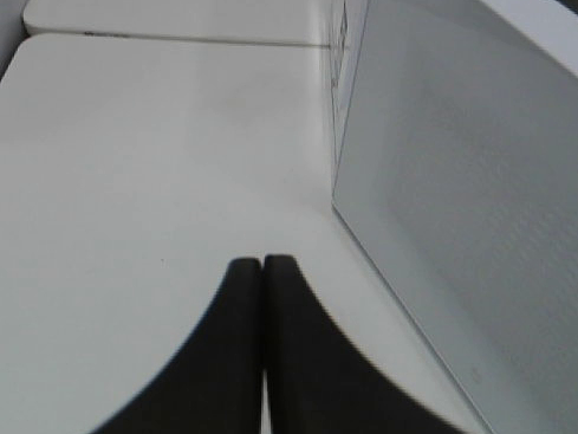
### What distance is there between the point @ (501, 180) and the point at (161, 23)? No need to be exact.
About 51cm.

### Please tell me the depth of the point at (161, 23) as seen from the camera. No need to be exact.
About 69cm.

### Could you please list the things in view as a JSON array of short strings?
["dark gripper fingers", "flat pale surface", "slanted grey panel"]

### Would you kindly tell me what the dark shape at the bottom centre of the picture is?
The gripper's fingers

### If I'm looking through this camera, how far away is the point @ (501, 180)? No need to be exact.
About 31cm.

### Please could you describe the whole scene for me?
The view is mostly a plain, pale grey surface with thin dark seams near the top and left. A smooth, slanted grey panel fills much of the right side, and dark gripper fingers reach in from the bottom centre. No small loose objects can be seen.

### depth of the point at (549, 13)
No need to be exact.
About 27cm.

